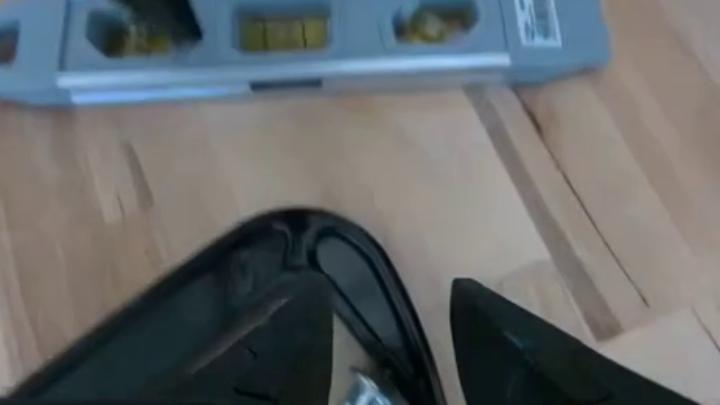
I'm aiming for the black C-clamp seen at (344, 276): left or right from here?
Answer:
left
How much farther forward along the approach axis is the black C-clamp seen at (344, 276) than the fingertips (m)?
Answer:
0.037
